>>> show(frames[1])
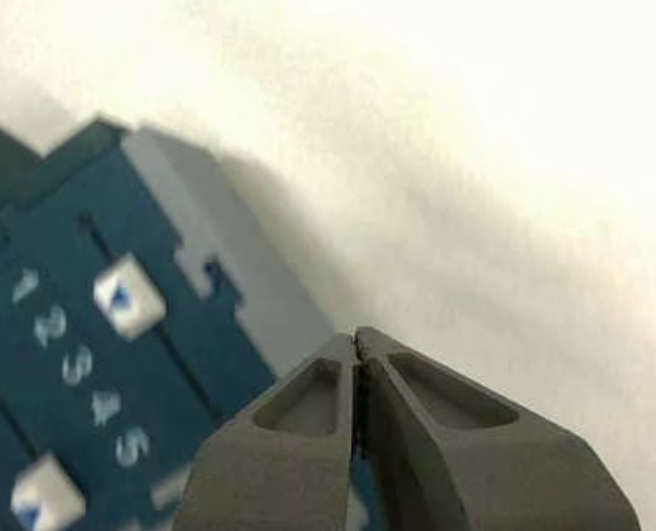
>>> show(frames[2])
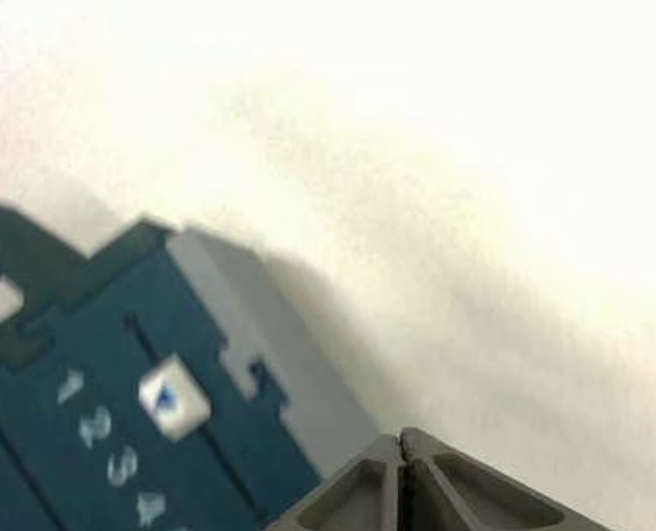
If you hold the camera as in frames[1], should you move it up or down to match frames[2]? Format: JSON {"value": "up"}
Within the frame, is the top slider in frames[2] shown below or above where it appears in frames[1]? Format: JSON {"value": "below"}
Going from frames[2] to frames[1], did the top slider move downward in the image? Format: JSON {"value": "no"}
